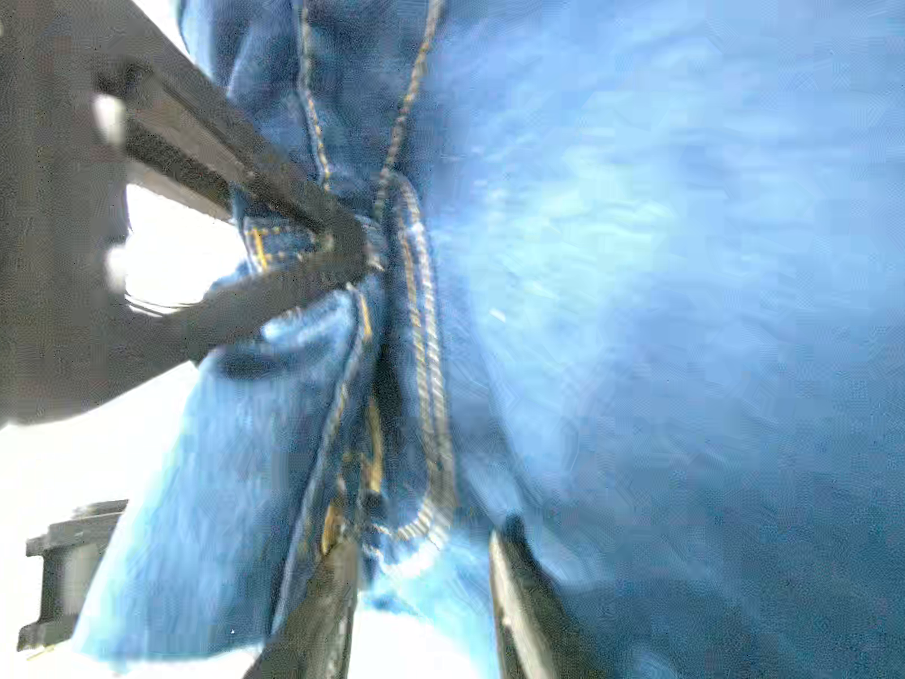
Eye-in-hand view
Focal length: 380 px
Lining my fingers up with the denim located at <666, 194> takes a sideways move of 3.7 centimeters right.
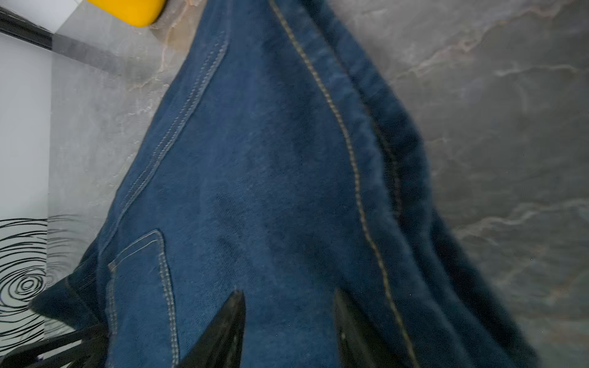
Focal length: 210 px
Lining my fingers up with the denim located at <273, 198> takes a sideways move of 1.0 centimeters left.
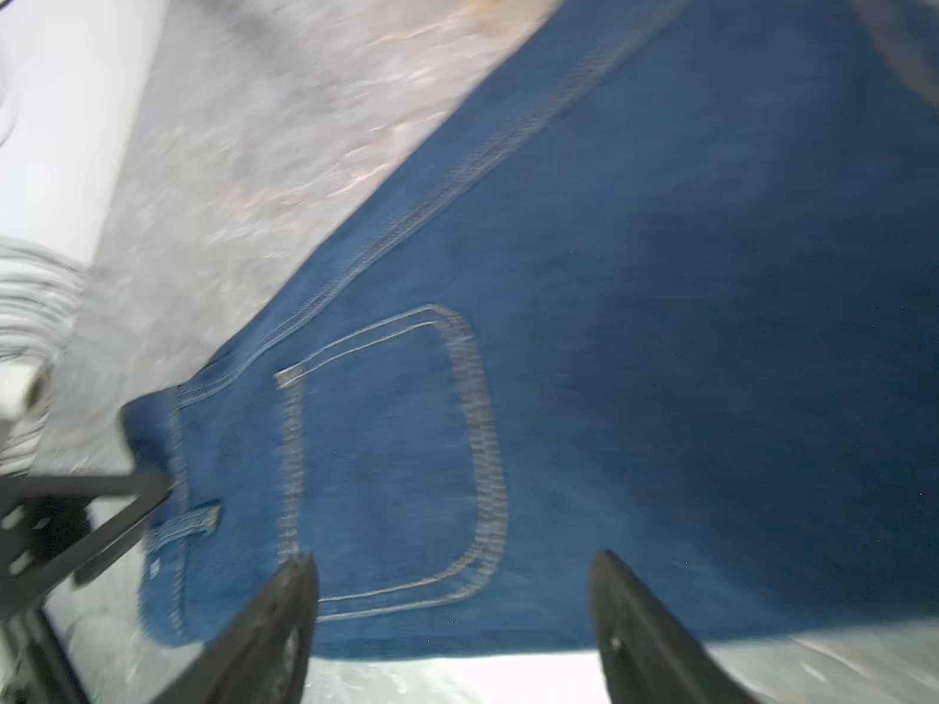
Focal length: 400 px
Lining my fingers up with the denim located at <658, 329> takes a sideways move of 8.0 centimeters right.
